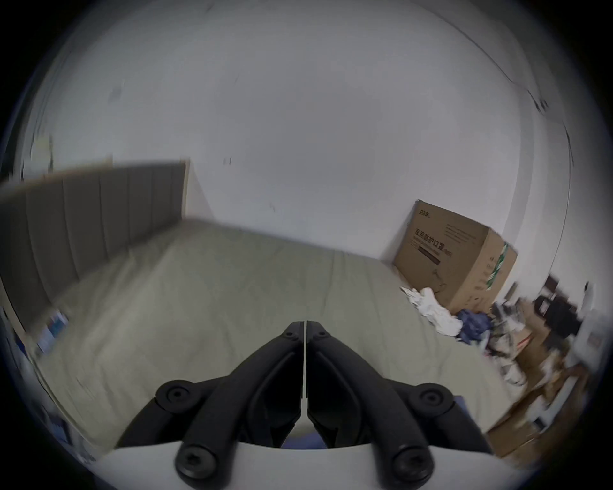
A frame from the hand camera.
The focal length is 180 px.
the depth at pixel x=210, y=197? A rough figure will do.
1015 millimetres
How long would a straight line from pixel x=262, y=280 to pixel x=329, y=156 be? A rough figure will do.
782 millimetres
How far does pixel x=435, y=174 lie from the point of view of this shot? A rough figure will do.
1011 millimetres
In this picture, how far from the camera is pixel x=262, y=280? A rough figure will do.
643 millimetres
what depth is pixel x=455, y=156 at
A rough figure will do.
950 millimetres
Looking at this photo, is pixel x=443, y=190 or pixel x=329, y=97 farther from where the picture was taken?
pixel x=443, y=190
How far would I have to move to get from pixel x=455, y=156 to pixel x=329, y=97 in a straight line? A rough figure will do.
1013 millimetres
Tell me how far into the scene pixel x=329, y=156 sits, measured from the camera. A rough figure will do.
968 millimetres
